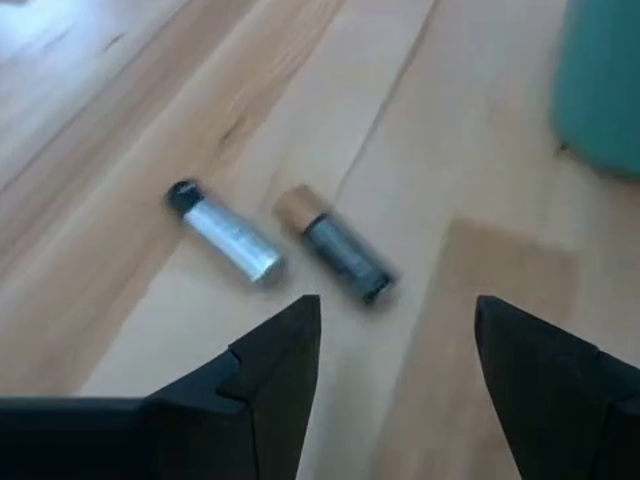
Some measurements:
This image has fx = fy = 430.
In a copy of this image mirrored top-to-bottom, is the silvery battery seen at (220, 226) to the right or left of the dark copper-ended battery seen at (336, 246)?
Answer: left
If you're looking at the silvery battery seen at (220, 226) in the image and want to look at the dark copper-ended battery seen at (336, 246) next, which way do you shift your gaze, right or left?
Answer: right
